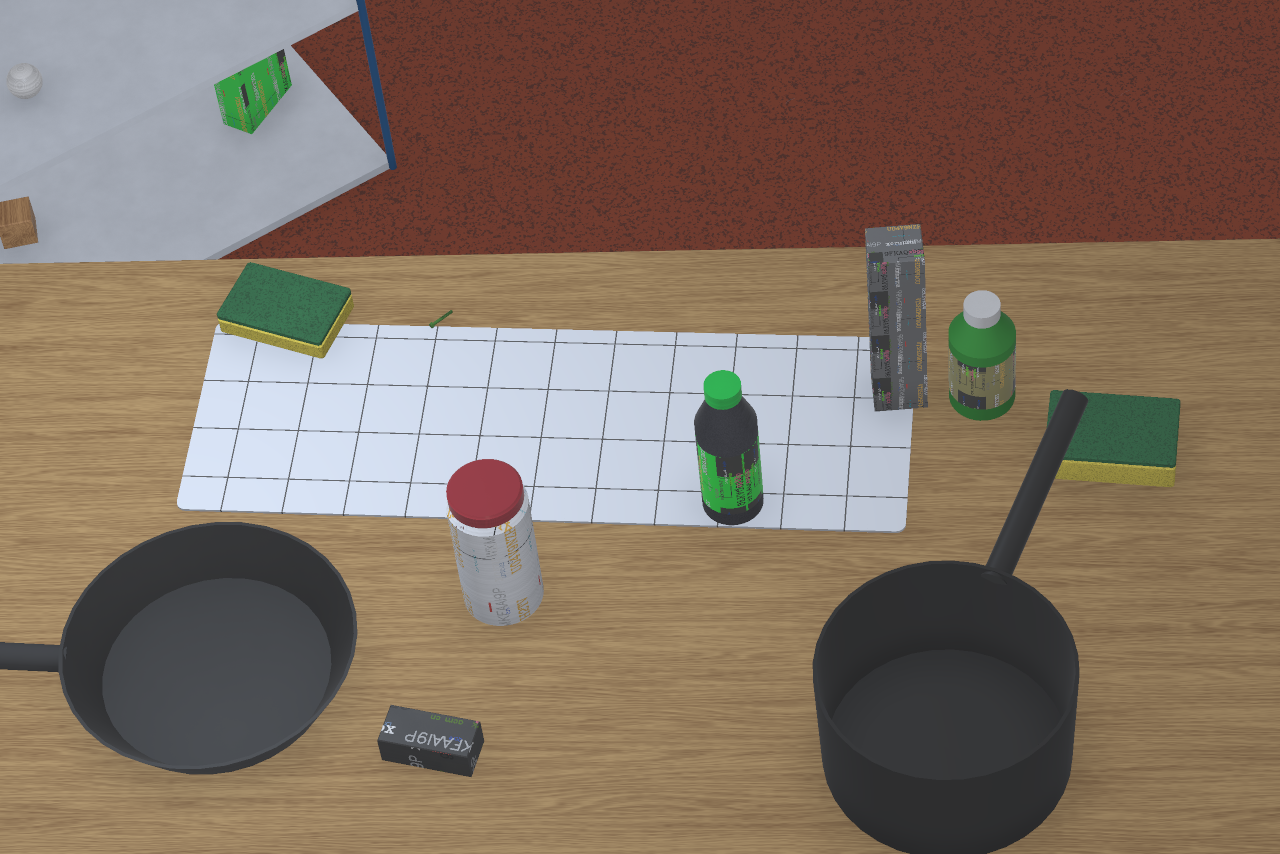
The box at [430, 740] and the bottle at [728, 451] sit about 33 cm from each other.
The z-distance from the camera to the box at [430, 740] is 270 cm.
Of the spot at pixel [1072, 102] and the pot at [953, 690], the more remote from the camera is the spot at pixel [1072, 102].
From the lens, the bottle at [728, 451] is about 277 cm away.
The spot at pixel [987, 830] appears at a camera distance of 261 cm.
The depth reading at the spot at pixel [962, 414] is 290 cm.
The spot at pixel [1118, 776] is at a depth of 267 cm.
